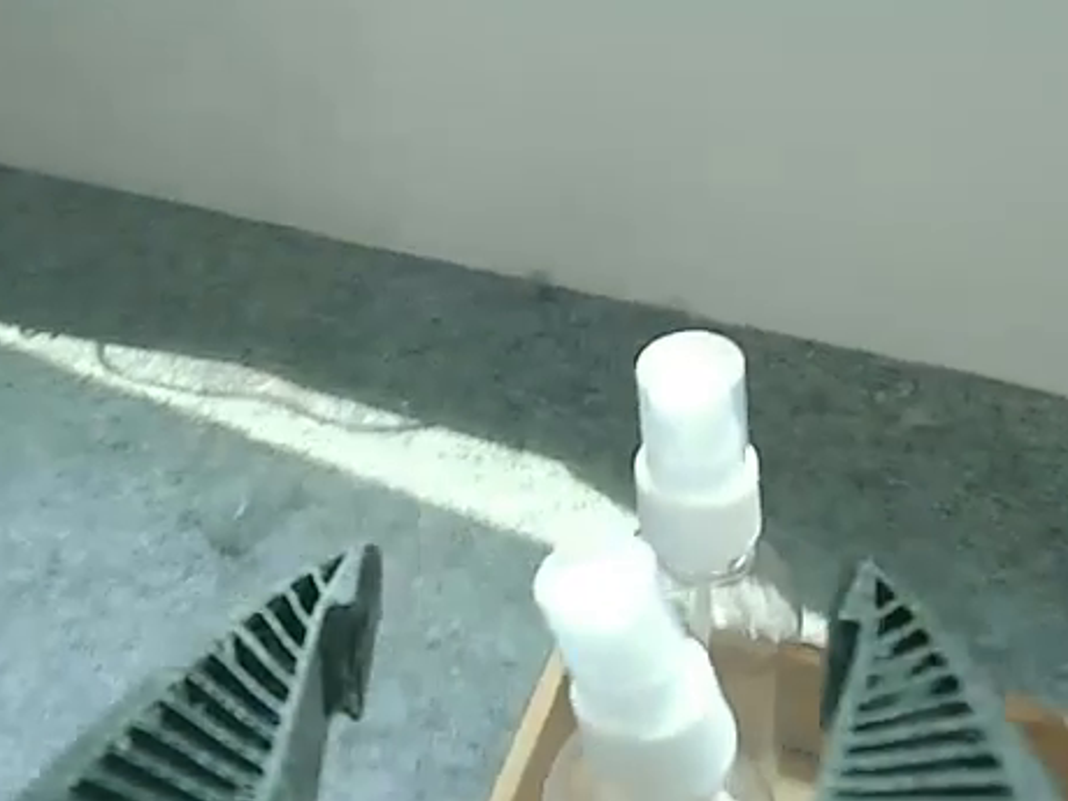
If this photo were printed and then turned round through a half circle, which side would the white spray top fitted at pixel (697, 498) be on, right or left?
left
If the left half of the photo were blacked out, could you still see the white spray top fitted?
yes
